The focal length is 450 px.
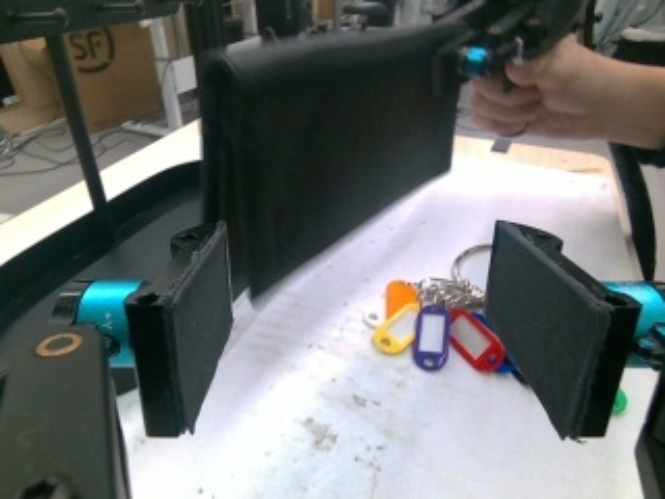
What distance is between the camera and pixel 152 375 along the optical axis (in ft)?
0.247

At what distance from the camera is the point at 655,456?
71 millimetres

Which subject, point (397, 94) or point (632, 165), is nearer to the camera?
point (397, 94)

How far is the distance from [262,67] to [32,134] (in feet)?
9.183

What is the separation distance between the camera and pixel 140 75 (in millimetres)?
2314

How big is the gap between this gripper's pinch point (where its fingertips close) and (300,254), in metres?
0.103

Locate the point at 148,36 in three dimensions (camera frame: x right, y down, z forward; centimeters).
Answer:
(-92.9, -107.6, 224.1)

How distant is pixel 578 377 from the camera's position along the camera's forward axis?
77 millimetres

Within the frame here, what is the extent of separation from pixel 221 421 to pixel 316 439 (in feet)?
0.179

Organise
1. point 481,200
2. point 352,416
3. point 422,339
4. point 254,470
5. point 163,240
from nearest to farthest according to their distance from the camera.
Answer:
point 254,470 < point 352,416 < point 422,339 < point 163,240 < point 481,200

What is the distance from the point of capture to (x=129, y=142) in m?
2.227

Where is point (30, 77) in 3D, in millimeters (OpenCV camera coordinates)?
(-1582, -897, 2299)

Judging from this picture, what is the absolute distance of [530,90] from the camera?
0.319 meters

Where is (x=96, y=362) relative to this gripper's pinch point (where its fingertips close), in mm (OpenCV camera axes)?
(-39, 8, -52)

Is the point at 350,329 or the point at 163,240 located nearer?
the point at 350,329

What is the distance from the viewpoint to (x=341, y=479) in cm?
22.2

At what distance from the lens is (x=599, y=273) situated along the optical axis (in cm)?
35.8

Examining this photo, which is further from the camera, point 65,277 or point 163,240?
point 163,240

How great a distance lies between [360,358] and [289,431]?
0.217 feet

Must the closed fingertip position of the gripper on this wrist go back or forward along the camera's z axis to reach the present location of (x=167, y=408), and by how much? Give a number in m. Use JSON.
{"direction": "back", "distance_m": 0.037}

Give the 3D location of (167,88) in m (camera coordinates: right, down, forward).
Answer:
(-0.781, -0.761, 2.103)

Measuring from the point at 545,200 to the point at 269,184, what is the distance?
36.4 centimetres

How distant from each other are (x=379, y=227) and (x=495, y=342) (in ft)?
0.543

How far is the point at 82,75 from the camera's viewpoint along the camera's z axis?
86.27 inches

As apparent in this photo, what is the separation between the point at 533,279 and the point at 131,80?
2619 mm

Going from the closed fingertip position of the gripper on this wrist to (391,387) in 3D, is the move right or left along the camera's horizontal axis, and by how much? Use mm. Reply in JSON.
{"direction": "right", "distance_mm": 28}

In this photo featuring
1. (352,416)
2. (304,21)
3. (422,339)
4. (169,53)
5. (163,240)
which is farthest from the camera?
(304,21)
